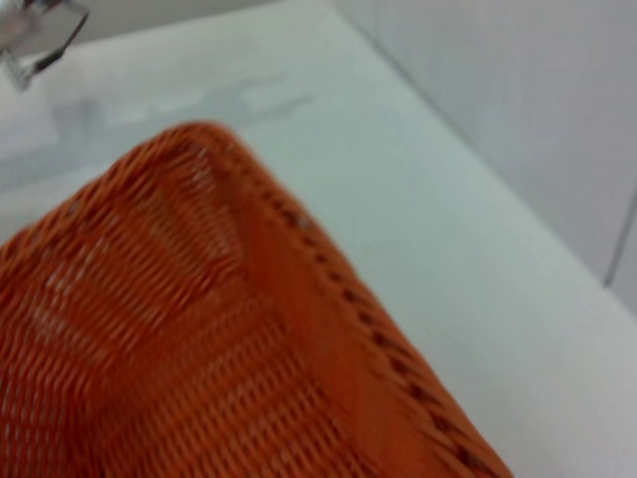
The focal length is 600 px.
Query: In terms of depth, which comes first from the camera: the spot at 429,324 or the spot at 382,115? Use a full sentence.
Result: Measured from the camera, the closer of the spot at 429,324 and the spot at 382,115 is the spot at 429,324.
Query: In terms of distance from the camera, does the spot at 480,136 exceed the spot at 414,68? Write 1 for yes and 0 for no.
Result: 0
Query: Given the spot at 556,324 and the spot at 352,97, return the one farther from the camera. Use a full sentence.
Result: Between the spot at 556,324 and the spot at 352,97, the greater distance from the camera belongs to the spot at 352,97.
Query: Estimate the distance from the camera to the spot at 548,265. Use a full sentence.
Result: The photo places the spot at 548,265 at a depth of 40.7 cm.
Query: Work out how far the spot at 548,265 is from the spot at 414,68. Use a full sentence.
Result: The real-world distance between the spot at 548,265 and the spot at 414,68 is approximately 24.5 cm.
